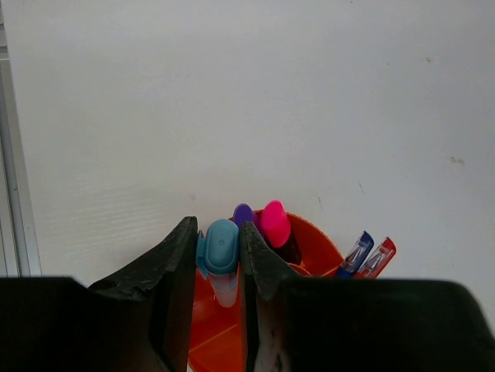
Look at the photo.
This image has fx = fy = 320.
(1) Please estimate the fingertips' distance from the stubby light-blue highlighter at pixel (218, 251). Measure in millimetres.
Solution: 19mm
